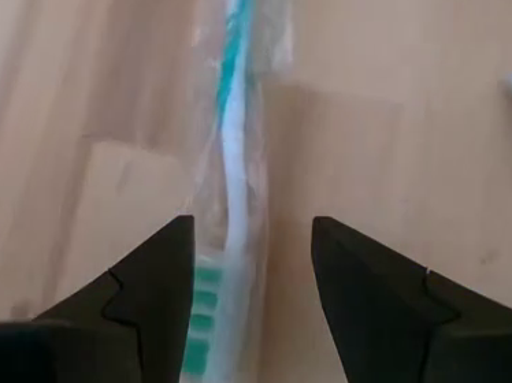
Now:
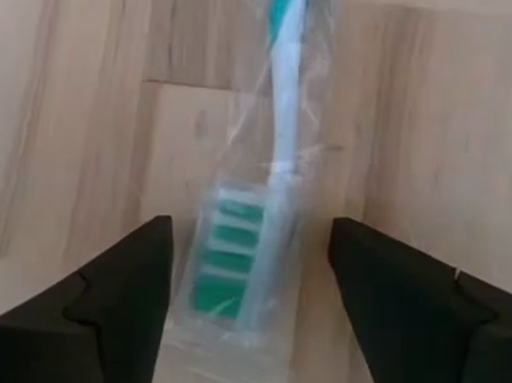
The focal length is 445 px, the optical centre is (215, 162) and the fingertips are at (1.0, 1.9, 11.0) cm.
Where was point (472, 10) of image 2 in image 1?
[360, 96]
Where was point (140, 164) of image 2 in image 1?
[70, 208]
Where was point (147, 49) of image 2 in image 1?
[86, 111]
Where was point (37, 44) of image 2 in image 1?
out of view
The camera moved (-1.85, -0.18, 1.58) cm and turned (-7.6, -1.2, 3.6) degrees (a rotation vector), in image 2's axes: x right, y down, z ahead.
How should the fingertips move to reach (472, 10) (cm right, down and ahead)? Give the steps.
Same point in image 1: (360, 96)
Lens distortion: small
With the camera's turn undone = (360, 96) rotated by (7.6, 1.2, -3.6) degrees = (369, 24)
Disparity in x = 369 − 472 = -103 px
Pixels from centre = 369 − 215 = 154 px
Depth = (focal length × move right − pixels from centre × move ahead) / disparity = (445 × (-1.85) − 154 × 1.58) / (-103) = (-823.25 − 243.32) / (-103) = -1066.57 / (-103) = 10.4 cm
Right of the camera = (x − centre x) × depth / focal length = (472 − 215) × 10.4 / 445 = 6.0 cm
Down from the camera = (y − centre y) × depth / focal length = (10 − 162) × 10.4 / 445 = -3.6 cm
From the fingertips = (right, down, depth) − fingertips = (6.0, -3.6, 10.4) − (1.0, 1.9, 11.0) = (5.0, -5.5, -0.6) cm
If I closed now, would that point be between the fingertips? no
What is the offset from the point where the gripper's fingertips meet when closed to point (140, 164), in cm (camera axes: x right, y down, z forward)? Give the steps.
Same point in image 1: (70, 208)
Lens distortion: small
With the camera's turn undone = (70, 208) rotated by (7.6, 1.2, -3.6) degrees = (82, 157)
Disparity in x = 82 − 140 = -58 px
Pixels from centre = 82 − 215 = -133 px
Depth = (focal length × move right − pixels from centre × move ahead) / disparity = (445 × (-1.85) − (-133) × 1.58) / (-58) = (-823.25 − (-210.14)) / (-58) = -613.11 / (-58) = 10.6 cm
Right of the camera = (x − centre x) × depth / focal length = (140 − 215) × 10.6 / 445 = -1.8 cm
Down from the camera = (y − centre y) × depth / focal length = (164 − 162) × 10.6 / 445 = 0.0 cm
From the fingertips = (right, down, depth) − fingertips = (-1.8, 0.0, 10.6) − (1.0, 1.9, 11.0) = (-2.8, -1.9, -0.4) cm
If I closed now, would that point be between the fingertips? no
